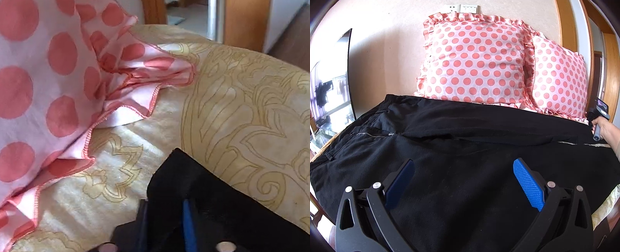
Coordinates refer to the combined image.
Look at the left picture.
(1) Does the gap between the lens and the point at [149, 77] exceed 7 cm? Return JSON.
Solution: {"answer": true}
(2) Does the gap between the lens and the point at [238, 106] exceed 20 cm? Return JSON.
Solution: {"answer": false}
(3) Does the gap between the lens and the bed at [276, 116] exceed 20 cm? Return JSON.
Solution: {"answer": false}
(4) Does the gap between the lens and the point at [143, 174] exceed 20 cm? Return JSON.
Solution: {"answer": false}
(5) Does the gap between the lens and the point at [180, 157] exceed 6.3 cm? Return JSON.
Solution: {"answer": true}
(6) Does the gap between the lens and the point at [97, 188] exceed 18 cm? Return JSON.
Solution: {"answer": false}
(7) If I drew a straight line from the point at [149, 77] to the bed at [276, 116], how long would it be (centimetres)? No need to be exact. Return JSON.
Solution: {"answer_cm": 9}
